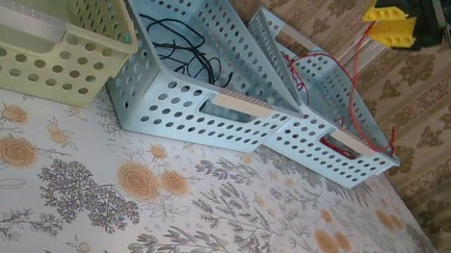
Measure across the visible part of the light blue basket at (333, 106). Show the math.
Actual span ≈ 32.3 cm
Opposite edges: (252, 19), (351, 187)
Span in pixels = √((351 − 252)² + (187 − 19)²) = 195 px
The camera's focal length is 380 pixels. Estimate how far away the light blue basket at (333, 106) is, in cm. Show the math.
Distance from the camera = focal length × actual span / span in pixels = 380 × 32.3 / 195 = 62.9 cm
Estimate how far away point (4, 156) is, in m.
0.273
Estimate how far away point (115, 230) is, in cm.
28.9
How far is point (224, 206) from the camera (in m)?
0.386
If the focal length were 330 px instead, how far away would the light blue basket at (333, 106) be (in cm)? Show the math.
Distance from the camera = focal length × actual span / span in pixels = 330 × 32.3 / 195 = 54.7 cm
